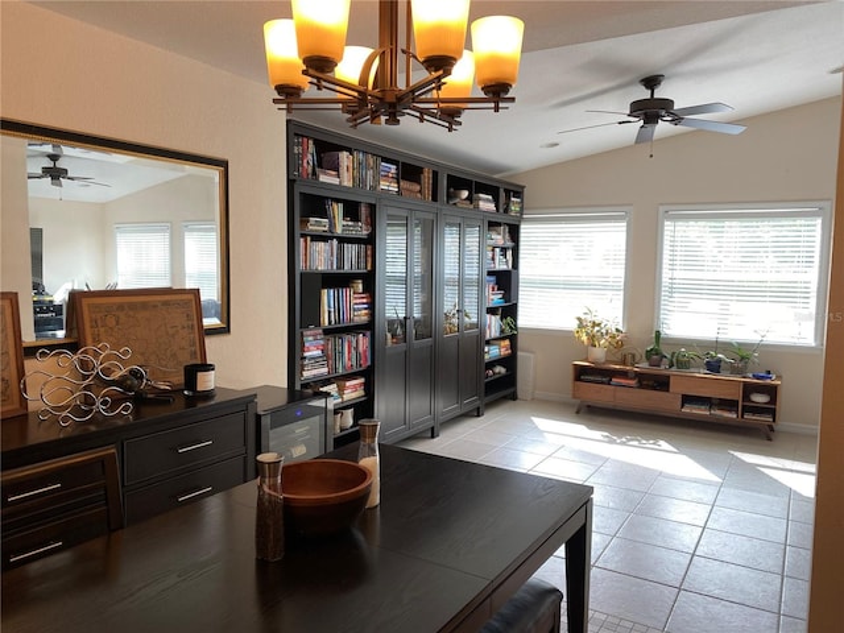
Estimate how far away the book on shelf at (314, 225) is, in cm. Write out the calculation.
Opposite edges: (300, 224), (329, 225)
True size ≈ 18.2 cm
Apparent size = √((329 − 300)² + (225 − 224)²) = 29 px
Focal length ≈ 610 px
Depth = focal length × true size ÷ apparent size = 610 × 18.2 ÷ 29 = 382.8 cm
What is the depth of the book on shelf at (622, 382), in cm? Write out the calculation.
Opposite edges: (610, 380), (637, 382)
True size ≈ 26.1 cm
Apparent size = √((637 − 610)² + (382 − 380)²) = 27 px
Depth = focal length × true size ÷ apparent size = 610 × 26.1 ÷ 27 = 589.7 cm
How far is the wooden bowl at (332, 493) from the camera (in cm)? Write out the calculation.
Opposite edges: (281, 495), (370, 495)
True size ≈ 20.8 cm
Apparent size = 370 − 281 = 89 px
Depth = focal length × true size ÷ apparent size = 610 × 20.8 ÷ 89 = 142.6 cm
